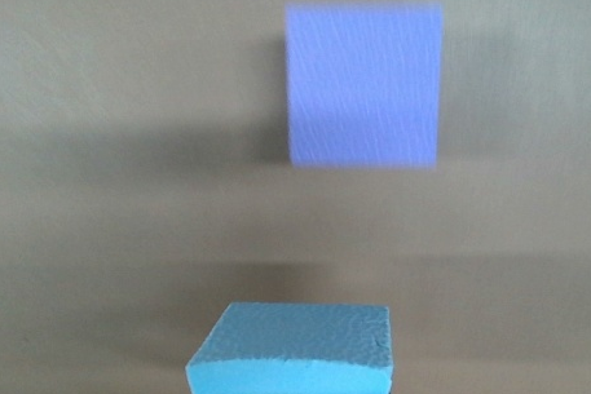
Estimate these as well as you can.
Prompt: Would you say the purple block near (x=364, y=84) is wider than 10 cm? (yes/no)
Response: no

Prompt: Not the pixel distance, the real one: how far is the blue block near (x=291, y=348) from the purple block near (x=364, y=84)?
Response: roughly 105 mm

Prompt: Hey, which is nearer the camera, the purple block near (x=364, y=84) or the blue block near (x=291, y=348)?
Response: the blue block

